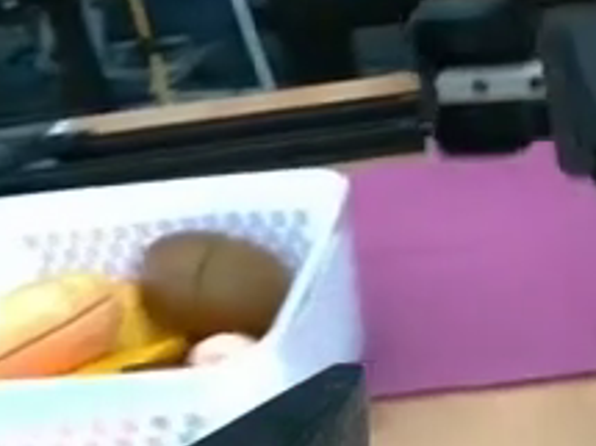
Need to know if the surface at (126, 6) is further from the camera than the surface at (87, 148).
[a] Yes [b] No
[a]
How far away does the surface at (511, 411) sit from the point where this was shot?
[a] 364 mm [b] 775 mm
[a]
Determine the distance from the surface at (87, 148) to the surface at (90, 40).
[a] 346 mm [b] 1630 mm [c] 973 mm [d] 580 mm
[b]
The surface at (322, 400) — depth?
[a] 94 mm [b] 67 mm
[a]
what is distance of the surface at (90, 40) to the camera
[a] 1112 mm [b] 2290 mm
[b]
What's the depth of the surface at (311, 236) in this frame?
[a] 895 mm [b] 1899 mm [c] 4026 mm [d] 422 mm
[d]
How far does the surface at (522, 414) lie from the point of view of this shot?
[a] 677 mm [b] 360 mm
[b]
